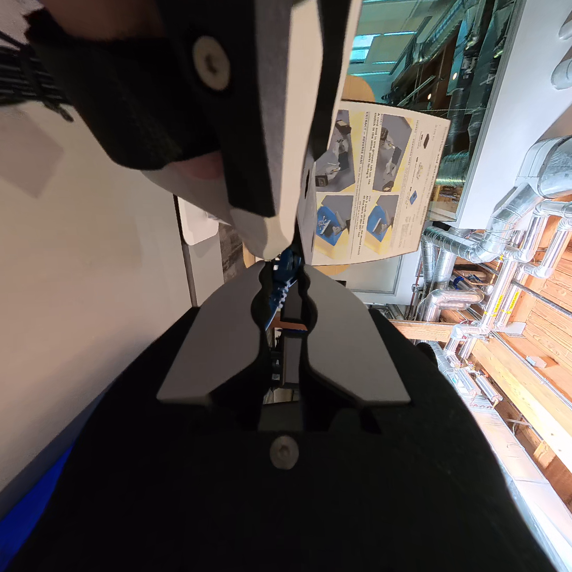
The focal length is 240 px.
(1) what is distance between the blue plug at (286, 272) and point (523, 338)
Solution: 398.2 cm
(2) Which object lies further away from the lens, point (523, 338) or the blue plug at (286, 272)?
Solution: point (523, 338)
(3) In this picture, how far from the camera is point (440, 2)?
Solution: 404.4 cm
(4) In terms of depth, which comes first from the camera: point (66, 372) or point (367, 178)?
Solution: point (66, 372)
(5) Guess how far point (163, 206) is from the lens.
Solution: 40.5 cm
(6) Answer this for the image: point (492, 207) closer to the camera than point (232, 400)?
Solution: no
